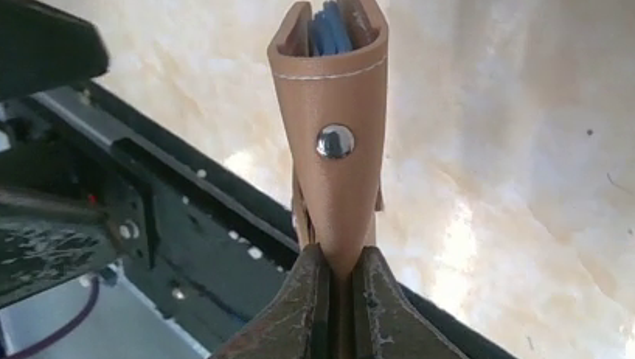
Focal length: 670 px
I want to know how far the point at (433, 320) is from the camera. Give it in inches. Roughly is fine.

~12 inches

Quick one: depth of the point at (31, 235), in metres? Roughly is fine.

~0.13 metres

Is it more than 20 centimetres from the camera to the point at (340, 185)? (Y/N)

N

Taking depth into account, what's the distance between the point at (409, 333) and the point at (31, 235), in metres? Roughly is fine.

~0.07 metres

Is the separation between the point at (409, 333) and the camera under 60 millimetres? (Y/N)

N

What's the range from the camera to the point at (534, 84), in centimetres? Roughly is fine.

~21 centimetres

